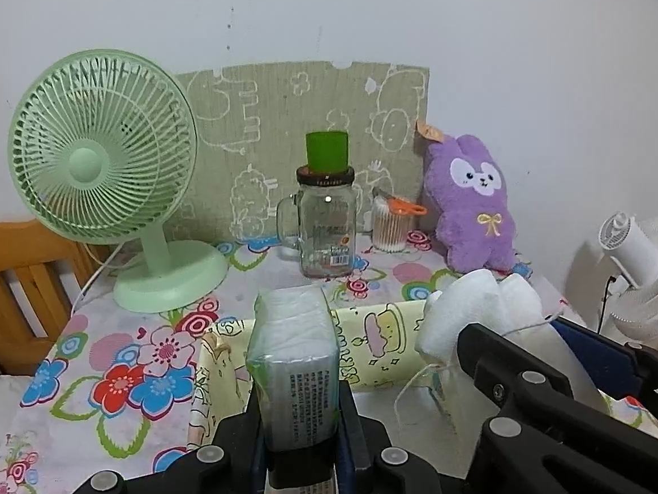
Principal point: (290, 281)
[request] Can you work out the 3D position of the green lid relative to the camera? Please use x right, y down, z forward and give the numbers in centimeters.
[reply] (3.4, -17.3, 37.8)
[request] Using the camera axes x right, y down, z forward, what are the x, y, z coordinates of the purple plush in centimeters?
[reply] (23.9, -16.5, 43.8)
[request] What is the camera-relative position of the green desk fan, in centimeters, with the axes x right, y down, z forward?
[reply] (-17.6, -15.2, 25.4)
